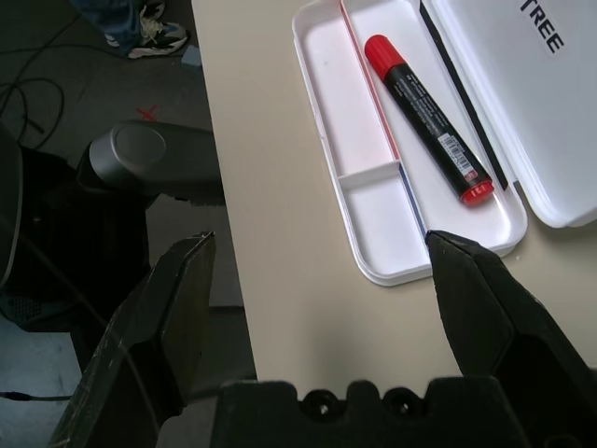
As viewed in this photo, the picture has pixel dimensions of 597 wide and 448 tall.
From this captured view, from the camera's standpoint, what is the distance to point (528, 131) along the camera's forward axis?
0.179 meters

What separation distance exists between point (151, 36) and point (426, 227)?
147.6 cm

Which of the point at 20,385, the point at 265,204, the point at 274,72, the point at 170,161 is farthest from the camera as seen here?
the point at 20,385

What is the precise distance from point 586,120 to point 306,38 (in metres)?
0.181

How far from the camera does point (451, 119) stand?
213 mm

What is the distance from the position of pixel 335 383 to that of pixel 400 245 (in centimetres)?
8.0

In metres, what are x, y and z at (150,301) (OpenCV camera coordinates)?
(-0.033, 0.018, 0.084)

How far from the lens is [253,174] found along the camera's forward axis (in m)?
0.237

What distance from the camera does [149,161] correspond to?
40.9cm

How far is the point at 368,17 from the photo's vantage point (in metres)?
0.253

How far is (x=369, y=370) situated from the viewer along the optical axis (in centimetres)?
18.7

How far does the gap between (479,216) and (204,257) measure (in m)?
0.152

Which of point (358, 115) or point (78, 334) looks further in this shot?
point (78, 334)

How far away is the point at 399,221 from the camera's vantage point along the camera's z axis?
204 millimetres

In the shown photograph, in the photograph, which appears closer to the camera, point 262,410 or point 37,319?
point 262,410

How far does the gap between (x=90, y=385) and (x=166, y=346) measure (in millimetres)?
16

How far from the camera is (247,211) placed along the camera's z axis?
0.752 feet

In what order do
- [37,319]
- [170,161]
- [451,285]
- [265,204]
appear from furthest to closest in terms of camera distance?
[170,161] → [37,319] → [265,204] → [451,285]

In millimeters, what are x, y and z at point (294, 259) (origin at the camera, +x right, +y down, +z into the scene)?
(1, 20, 214)

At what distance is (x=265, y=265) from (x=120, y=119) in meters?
1.459

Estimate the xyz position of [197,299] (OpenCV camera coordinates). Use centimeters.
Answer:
(-2.7, 2.1, 10.2)

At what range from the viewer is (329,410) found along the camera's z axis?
0.061m

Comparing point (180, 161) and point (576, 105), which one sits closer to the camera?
point (576, 105)
